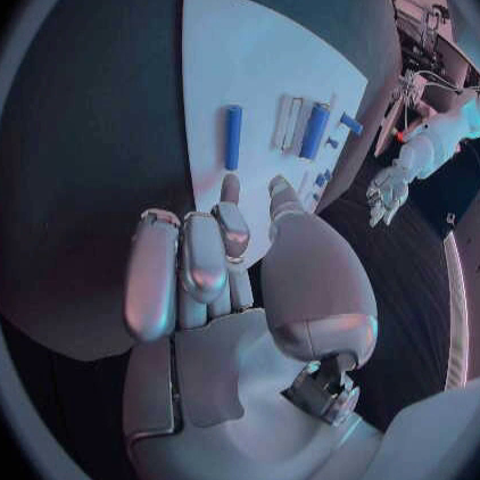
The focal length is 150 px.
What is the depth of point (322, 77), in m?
0.166
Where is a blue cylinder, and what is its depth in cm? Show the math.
Position in the image: (316, 123)
Opposite edges: (305, 157), (323, 104)
Size in pixels = √((323 - 305)² + (157 - 104)²) = 56 px
Real size ≈ 6.4 cm
Depth = focal length × real size / size in pixels = 150 × 6.4 / 56 = 17.1 cm
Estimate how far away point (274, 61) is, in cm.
11.9
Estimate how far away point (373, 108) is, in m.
0.369
